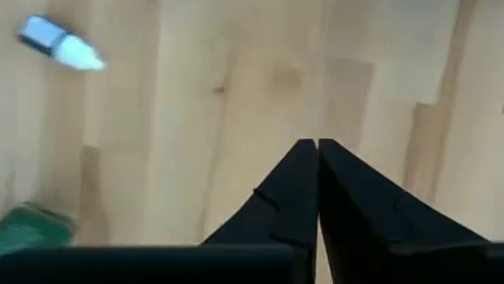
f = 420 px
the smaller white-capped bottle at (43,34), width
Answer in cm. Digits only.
1.9
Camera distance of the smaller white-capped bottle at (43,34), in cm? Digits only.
24.0
